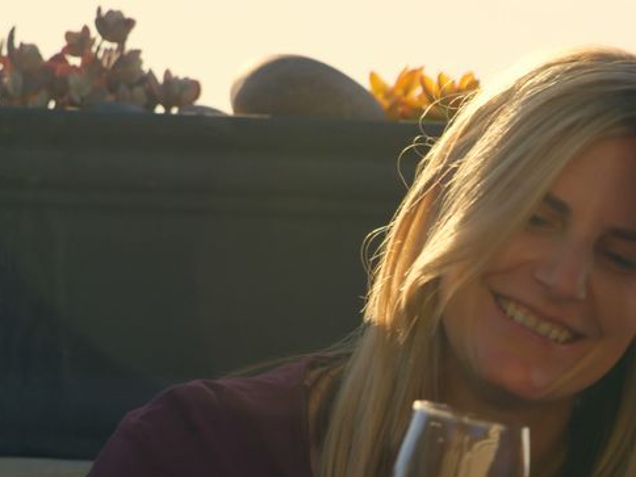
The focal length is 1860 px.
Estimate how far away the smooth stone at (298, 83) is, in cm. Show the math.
Opposite edges: (230, 101), (382, 108)
Actual size ≈ 29.0 cm
Size in pixels = √((382 - 230)² + (108 - 101)²) = 152 px
Distance from the camera = focal length × actual size / size in pixels = 1860 × 29.0 / 152 = 354.9 cm
